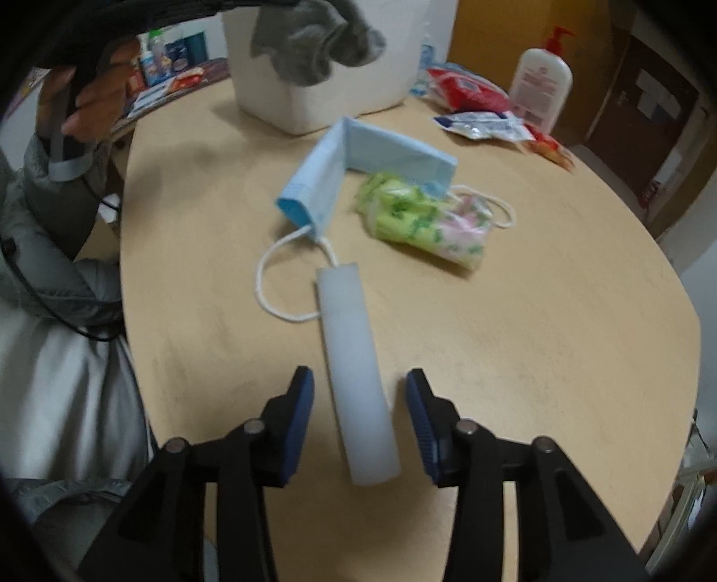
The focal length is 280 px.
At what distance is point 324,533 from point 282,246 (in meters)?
0.160

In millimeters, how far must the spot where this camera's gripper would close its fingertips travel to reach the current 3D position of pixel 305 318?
43

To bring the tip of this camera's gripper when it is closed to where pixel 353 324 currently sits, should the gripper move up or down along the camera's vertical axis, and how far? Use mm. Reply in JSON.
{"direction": "up", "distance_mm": 27}

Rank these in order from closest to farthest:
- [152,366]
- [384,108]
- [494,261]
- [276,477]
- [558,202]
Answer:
1. [276,477]
2. [152,366]
3. [494,261]
4. [558,202]
5. [384,108]

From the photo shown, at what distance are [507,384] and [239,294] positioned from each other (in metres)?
0.158

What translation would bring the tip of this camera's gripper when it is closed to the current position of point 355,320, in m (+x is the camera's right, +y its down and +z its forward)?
(-0.003, -0.029, 0.002)

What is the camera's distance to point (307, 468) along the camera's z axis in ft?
0.352

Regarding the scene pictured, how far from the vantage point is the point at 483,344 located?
140mm

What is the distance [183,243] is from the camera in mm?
163

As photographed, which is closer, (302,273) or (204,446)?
(204,446)

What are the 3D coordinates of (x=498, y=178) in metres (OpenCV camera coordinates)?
(0.132, -0.121, 0.218)

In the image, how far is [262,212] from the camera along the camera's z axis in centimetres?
17.7

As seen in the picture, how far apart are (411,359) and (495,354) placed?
4.9cm

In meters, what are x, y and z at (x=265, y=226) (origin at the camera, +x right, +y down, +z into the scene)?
(-0.062, -0.052, 0.171)

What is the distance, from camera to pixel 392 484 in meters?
0.106

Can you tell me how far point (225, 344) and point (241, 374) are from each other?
0.019m

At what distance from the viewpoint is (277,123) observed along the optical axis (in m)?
0.228

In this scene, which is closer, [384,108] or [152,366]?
[152,366]

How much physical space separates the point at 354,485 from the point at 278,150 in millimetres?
262

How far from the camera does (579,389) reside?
128mm

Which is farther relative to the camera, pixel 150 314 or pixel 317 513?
pixel 150 314

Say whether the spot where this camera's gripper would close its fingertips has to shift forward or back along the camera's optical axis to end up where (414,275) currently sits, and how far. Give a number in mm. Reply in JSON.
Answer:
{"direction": "forward", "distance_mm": 30}

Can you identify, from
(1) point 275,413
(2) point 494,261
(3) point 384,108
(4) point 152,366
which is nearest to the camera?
(1) point 275,413

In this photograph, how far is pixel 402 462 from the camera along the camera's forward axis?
0.364 feet

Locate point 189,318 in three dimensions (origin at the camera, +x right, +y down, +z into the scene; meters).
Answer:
(-0.098, 0.008, 0.138)

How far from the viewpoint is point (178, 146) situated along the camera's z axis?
235 mm

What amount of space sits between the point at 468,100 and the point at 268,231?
0.295 metres
